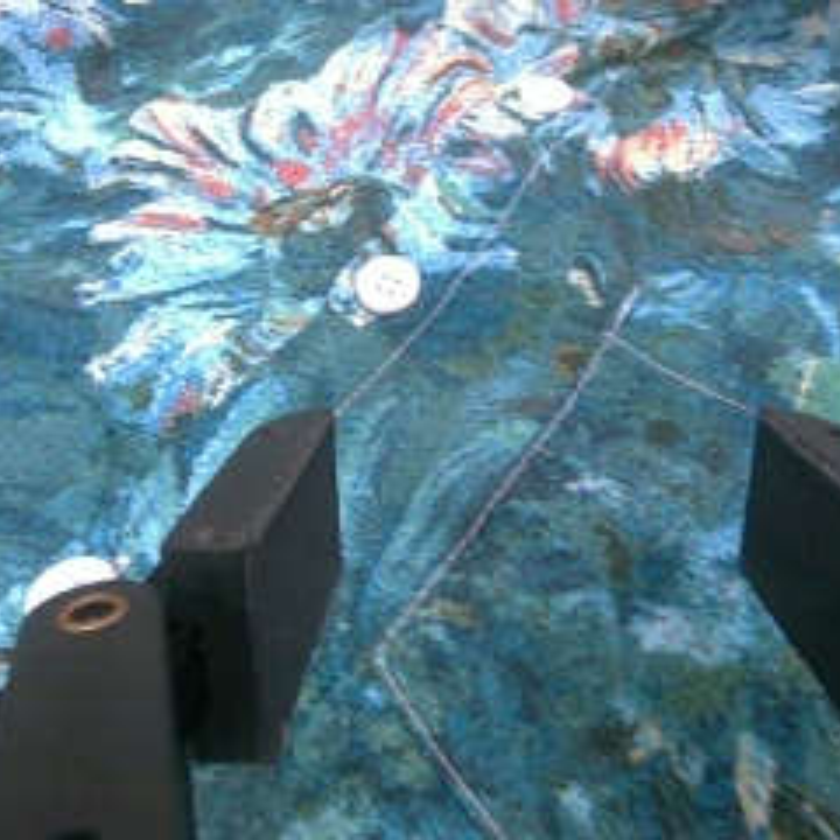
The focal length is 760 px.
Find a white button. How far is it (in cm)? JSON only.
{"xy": [390, 281], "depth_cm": 15.7}
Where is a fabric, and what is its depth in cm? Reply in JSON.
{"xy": [75, 194], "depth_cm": 17.7}
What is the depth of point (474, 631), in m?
0.114
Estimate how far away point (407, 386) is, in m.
0.146
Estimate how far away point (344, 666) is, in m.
0.112
